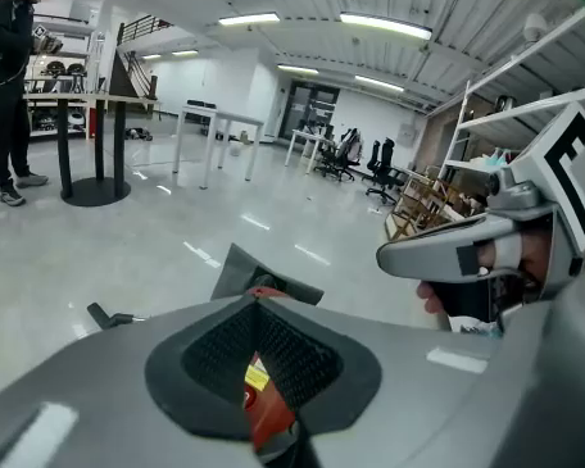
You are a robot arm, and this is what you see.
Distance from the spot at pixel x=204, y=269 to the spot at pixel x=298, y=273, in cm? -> 53.6 centimeters
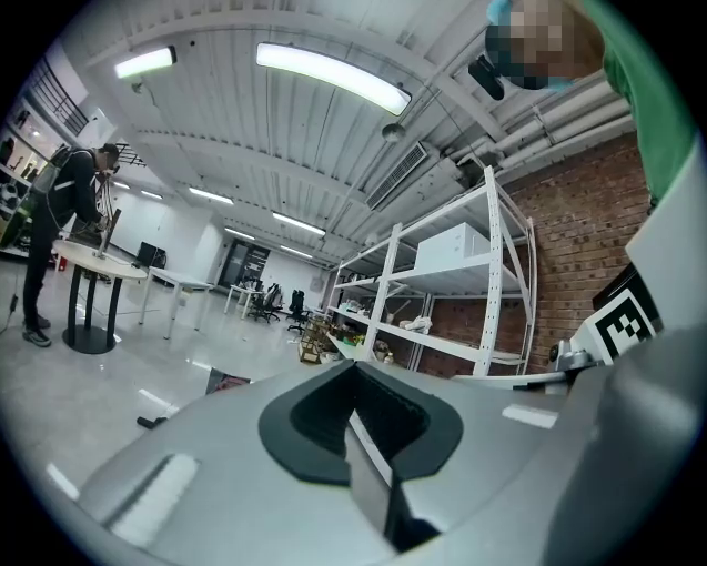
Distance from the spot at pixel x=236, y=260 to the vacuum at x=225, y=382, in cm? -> 559.8 centimeters
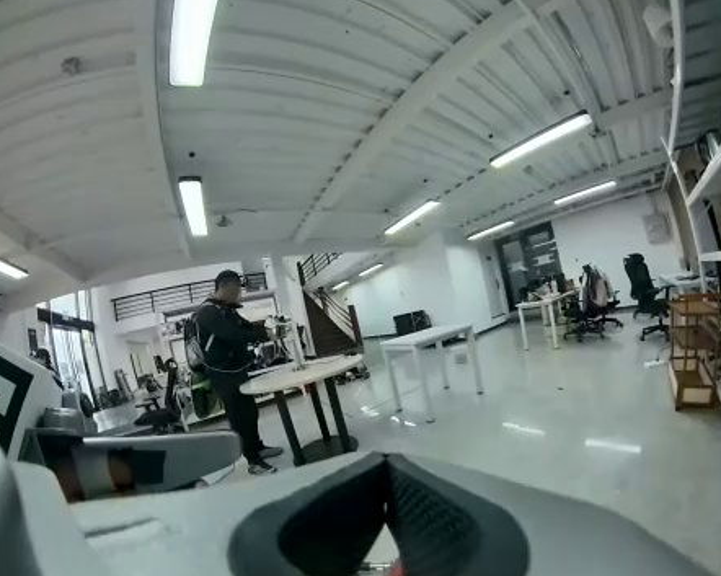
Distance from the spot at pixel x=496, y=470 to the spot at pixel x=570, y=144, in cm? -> 413.5 centimeters
